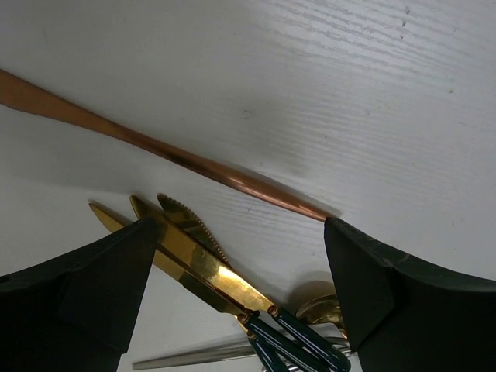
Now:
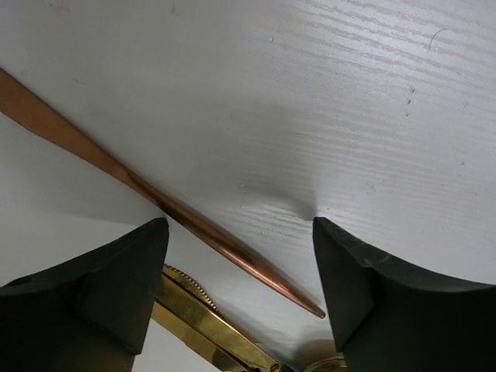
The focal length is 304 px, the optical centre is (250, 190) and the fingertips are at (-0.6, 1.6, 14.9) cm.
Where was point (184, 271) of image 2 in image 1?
[187, 206]
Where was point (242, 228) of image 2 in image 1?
[245, 157]
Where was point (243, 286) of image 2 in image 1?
[243, 222]
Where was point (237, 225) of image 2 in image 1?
[241, 156]
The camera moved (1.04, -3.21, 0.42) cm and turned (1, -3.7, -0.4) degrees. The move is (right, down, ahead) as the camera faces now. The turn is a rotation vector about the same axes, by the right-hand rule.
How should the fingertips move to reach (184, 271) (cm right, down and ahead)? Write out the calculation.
In image 1: (187, 206)
Lens distortion: small
Without the rotation = (187, 206) rotated by (-1, 3.7, 0.4) degrees = (207, 211)
Shift in y = 211 - 271 = -60 px
Pixels from centre = 211 - 190 = 21 px
Depth = (focal length × move down - pixels from centre × move ahead) / shift = (304 × (-3.21) - 21 × 0.42) / (-60) = (-975.84 - 8.82) / (-60) = -984.66 / (-60) = 16.4 cm
Right of the camera = (x - centre x) × depth / focal length = (184 - 250) × 16.4 / 304 = -3.6 cm
Down from the camera = (y - centre y) × depth / focal length = (271 - 190) × 16.4 / 304 = 4.4 cm
From the fingertips = (right, down, depth) - fingertips = (-3.6, 4.4, 16.4) - (-0.6, 1.6, 14.9) = (-3.0, 2.8, 1.5) cm
Between the fingers? no
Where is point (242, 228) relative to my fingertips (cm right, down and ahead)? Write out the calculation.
In image 1: (245, 157)
Lens distortion: small
Without the rotation = (245, 157) rotated by (-1, 3.7, 0.4) degrees = (265, 162)
Shift in y = 162 - 228 = -66 px
Pixels from centre = 162 - 190 = -28 px
Depth = (focal length × move down - pixels from centre × move ahead) / shift = (304 × (-3.21) - (-28) × 0.42) / (-66) = (-975.84 - (-11.76)) / (-66) = -964.08 / (-66) = 14.6 cm
Right of the camera = (x - centre x) × depth / focal length = (242 - 250) × 14.6 / 304 = -0.4 cm
Down from the camera = (y - centre y) × depth / focal length = (228 - 190) × 14.6 / 304 = 1.8 cm
From the fingertips = (right, down, depth) - fingertips = (-0.4, 1.8, 14.6) - (-0.6, 1.6, 14.9) = (0.2, 0.2, -0.3) cm
Between the fingers? yes
